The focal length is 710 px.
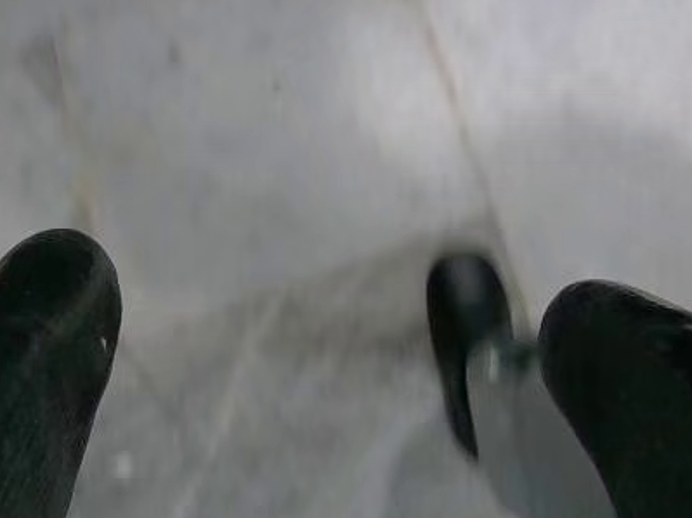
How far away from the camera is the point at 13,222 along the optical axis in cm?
65.9

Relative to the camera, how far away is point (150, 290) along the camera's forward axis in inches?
25.55

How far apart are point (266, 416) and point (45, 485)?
0.583 m

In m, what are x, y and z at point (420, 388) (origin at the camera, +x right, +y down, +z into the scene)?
(0.066, 0.117, 0.641)

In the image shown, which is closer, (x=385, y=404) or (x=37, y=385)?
(x=37, y=385)

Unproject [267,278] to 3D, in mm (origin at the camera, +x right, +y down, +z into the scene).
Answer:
(-72, 18, 648)

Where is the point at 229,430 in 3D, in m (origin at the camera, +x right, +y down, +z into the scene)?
(-0.106, 0.157, 0.641)

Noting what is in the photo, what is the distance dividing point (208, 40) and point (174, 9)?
0.047 m

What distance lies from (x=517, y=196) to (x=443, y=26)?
172 mm

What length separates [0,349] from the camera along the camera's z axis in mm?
69

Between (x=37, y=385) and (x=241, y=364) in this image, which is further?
(x=241, y=364)

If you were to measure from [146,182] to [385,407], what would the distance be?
30.4 cm

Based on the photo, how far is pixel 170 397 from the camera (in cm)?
64.3

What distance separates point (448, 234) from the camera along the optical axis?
2.133 ft

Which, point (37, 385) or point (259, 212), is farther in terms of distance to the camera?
point (259, 212)

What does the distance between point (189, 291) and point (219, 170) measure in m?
0.116

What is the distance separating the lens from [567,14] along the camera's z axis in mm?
662

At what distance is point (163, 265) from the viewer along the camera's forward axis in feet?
2.133

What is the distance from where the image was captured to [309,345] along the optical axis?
644 mm

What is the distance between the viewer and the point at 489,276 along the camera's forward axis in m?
0.639

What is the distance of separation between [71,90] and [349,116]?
26.9cm
